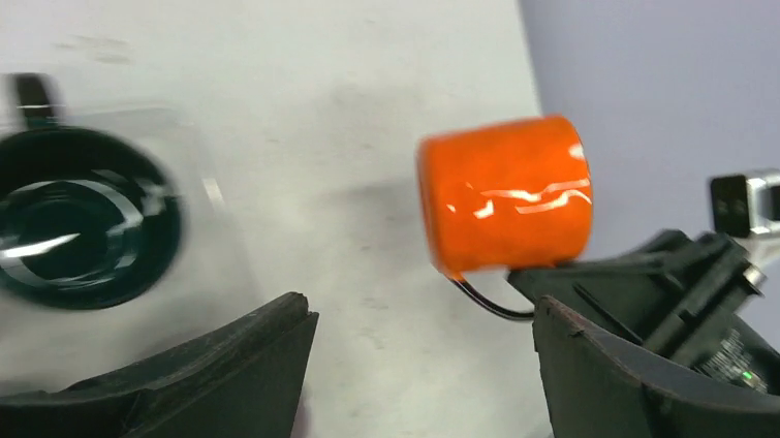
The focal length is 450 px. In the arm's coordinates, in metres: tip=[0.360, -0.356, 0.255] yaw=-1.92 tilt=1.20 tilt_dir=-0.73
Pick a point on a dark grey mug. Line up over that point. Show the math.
Dark grey mug: pixel (89, 201)
Going straight down, the gripper lands at: (203, 313)
Offset right in the image ≈ -0.078 m
Offset up in the image ≈ 0.057 m
Image right, in the arm's axes = (cos(yaw), sin(yaw)) = (cos(-1.92), sin(-1.92)) = (-0.342, -0.940)
Image up, in the arm's axes = (-sin(yaw), cos(yaw)) = (0.940, -0.342)
Move = offset right × image right + offset up × image up = -0.078 × (-0.342, -0.940) + 0.057 × (0.940, -0.342) = (0.080, 0.054) m
Target = tip + move = (0.360, -0.356) + (0.080, 0.054) = (0.440, -0.302) m
Length of the move = √(0.080² + 0.054²) = 0.097 m
Lined up before moving (within 0.02 m)? 0.097 ≥ 0.02, so no
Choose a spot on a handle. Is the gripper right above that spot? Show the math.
Handle: pixel (37, 111)
Going straight down, the gripper lands at: (203, 313)
Offset right in the image ≈ -0.104 m
Offset up in the image ≈ 0.092 m
Image right, in the arm's axes = (cos(yaw), sin(yaw)) = (cos(-1.92), sin(-1.92)) = (-0.342, -0.940)
Image up, in the arm's axes = (-sin(yaw), cos(yaw)) = (0.940, -0.342)
Move = offset right × image right + offset up × image up = -0.104 × (-0.342, -0.940) + 0.092 × (0.940, -0.342) = (0.122, 0.066) m
Target = tip + move = (0.360, -0.356) + (0.122, 0.066) = (0.482, -0.290) m
Length of the move = √(0.122² + 0.066²) = 0.139 m
Lined up (within 0.02 m)? 0.139 ≥ 0.02, so no
